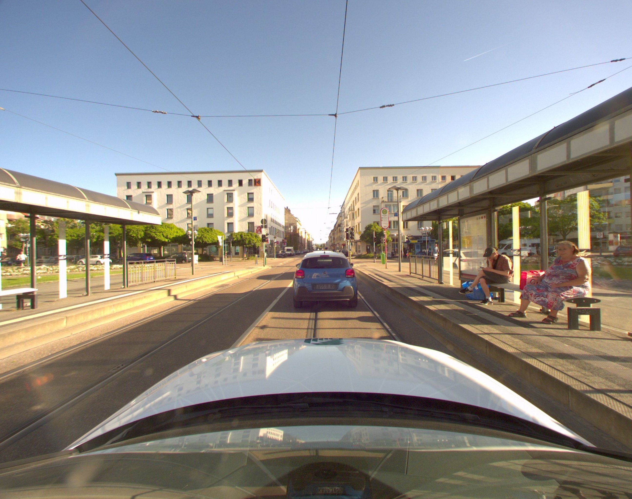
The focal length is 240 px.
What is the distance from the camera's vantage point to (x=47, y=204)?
4.96m

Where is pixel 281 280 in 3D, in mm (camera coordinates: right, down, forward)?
(-1975, 1610, 11926)

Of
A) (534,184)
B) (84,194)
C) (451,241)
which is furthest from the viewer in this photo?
(451,241)

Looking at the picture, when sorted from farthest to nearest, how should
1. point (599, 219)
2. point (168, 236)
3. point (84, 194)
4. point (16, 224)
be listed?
point (599, 219)
point (16, 224)
point (168, 236)
point (84, 194)

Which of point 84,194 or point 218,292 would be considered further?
point 218,292

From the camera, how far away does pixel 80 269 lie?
2061 centimetres

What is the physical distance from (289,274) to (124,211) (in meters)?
9.19

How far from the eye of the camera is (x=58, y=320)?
4420 mm

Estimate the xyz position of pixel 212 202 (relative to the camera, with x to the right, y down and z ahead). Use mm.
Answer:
(-22146, -9326, 48546)

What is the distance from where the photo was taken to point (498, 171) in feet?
12.5

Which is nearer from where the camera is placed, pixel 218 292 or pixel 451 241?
pixel 451 241

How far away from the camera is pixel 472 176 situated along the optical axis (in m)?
4.48

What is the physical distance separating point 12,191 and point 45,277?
1553cm

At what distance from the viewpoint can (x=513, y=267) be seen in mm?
5174

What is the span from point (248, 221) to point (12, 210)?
44.0 m

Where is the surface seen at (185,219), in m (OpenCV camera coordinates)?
(-27.63, -5.76, 48.54)

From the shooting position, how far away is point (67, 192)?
17.9ft

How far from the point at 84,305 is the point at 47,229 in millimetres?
77470

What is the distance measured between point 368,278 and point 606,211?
263ft

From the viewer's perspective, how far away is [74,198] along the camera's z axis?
18.2ft

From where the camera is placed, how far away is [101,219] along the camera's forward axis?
7150 millimetres

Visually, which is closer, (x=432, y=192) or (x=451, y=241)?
(x=432, y=192)

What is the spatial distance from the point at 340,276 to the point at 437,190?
11.0 feet
